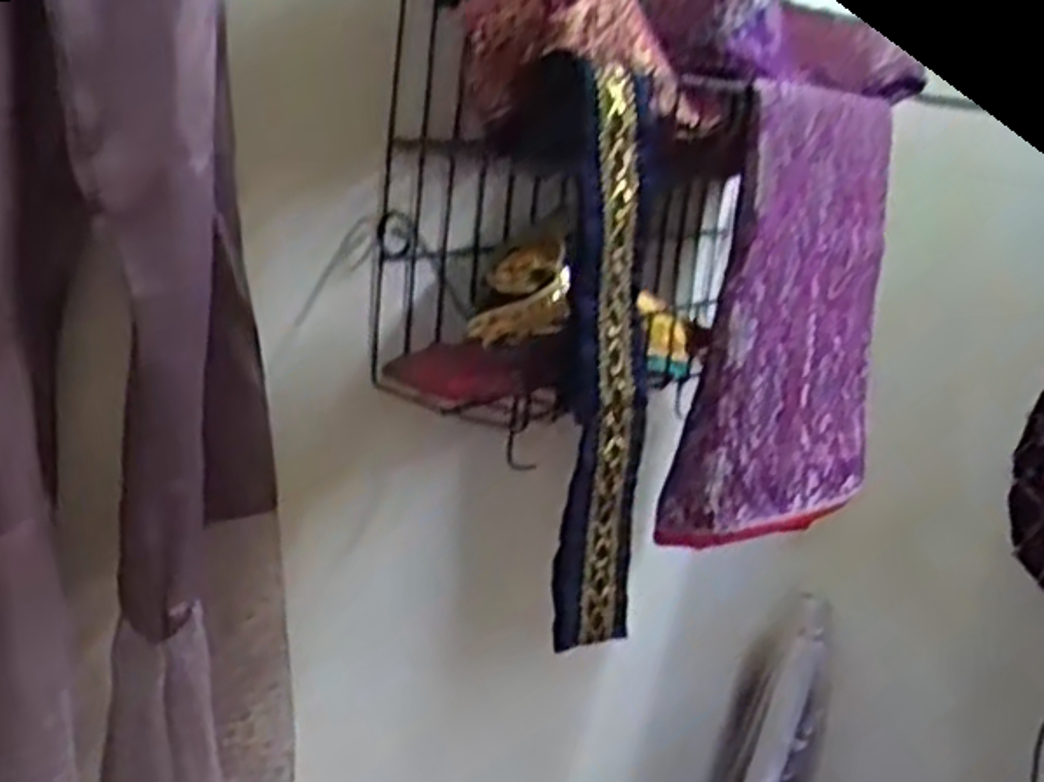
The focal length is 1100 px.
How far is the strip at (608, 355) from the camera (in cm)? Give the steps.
Opposite edges: (623, 68), (592, 643)
True span ~ 30.6 cm
Span in the image = sqrt((623 - 592)**2 + (643 - 68)**2) = 576 px
Distance from the camera = focal length * true span / span in the image = 1100 * 30.6 / 576 = 58.4 cm
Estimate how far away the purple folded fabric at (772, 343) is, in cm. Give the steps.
Opposite edges: (851, 92), (751, 538)
True span ~ 32.6 cm
Span in the image = sqrt((851 - 751)**2 + (538 - 92)**2) = 457 px
Distance from the camera = focal length * true span / span in the image = 1100 * 32.6 / 457 = 78.5 cm
